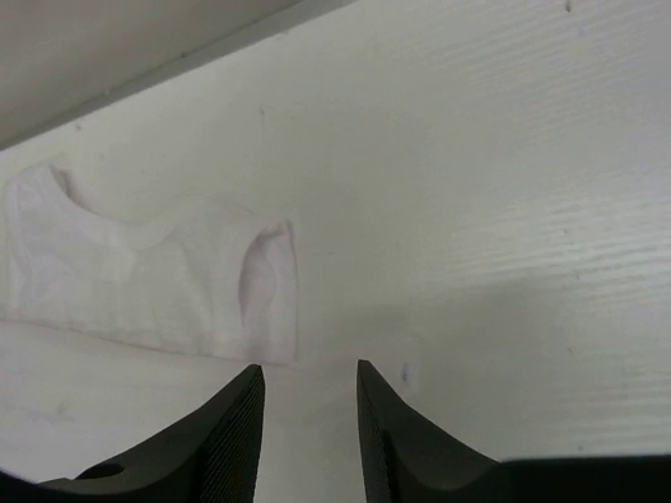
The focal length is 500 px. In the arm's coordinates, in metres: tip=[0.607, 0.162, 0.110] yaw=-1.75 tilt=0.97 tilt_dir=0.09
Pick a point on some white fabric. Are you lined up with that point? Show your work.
White fabric: at (197, 280)
Where the gripper would land, going straight down: (379, 359)
Error right in the image ≈ -0.094 m
Error up in the image ≈ 0.040 m
Image right, in the arm's axes = (cos(yaw), sin(yaw)) = (cos(-1.75), sin(-1.75)) = (-0.178, -0.984)
Image up, in the arm's axes = (-sin(yaw), cos(yaw)) = (0.984, -0.178)
Move = error right * image right + error up * image up = -0.094 * (-0.178, -0.984) + 0.040 * (0.984, -0.178) = (0.056, 0.085) m
Goal = tip + move = (0.607, 0.162) + (0.056, 0.085) = (0.663, 0.247) m
Distance to move = sqrt(0.056^2 + 0.085^2) = 0.102 m
Lined up (within 0.02 m)? 0.102 >= 0.02, so no
